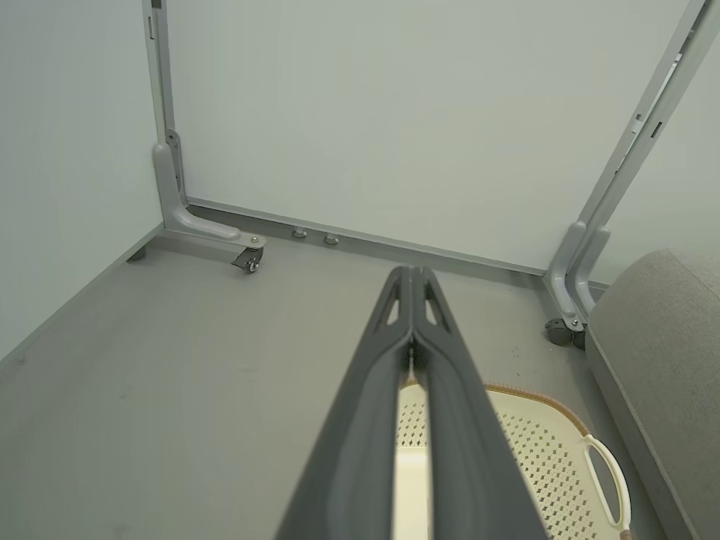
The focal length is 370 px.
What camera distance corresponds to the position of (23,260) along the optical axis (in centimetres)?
51.4

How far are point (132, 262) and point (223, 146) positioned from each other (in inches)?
12.47

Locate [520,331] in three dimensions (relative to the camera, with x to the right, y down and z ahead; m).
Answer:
(0.378, 0.147, 0.835)

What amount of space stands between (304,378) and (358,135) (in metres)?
0.504

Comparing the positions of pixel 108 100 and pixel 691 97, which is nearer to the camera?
pixel 108 100

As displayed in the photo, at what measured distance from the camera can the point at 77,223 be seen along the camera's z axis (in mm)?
590

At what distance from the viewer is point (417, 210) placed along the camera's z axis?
87.3 centimetres

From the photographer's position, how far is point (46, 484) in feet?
1.609

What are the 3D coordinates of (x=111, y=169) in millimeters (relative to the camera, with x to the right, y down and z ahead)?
(-404, -164, 627)

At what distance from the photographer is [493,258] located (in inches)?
36.39

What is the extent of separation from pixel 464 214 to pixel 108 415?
2.521 ft

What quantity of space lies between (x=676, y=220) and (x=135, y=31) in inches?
46.39

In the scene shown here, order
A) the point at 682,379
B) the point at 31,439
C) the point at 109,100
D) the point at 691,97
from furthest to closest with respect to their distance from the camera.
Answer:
the point at 691,97 > the point at 109,100 > the point at 31,439 > the point at 682,379

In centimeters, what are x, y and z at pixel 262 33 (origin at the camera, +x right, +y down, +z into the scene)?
(-18.5, -44.9, 69.5)

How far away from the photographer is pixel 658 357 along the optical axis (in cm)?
51.7

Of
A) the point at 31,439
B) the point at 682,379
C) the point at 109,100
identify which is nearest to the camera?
the point at 682,379

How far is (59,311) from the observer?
0.594 metres

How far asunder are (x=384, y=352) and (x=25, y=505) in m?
0.632

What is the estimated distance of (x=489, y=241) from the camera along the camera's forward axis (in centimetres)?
89.7

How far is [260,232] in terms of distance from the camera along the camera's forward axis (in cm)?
99.6

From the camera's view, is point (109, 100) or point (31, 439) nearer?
point (31, 439)

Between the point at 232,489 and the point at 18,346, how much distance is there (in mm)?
353
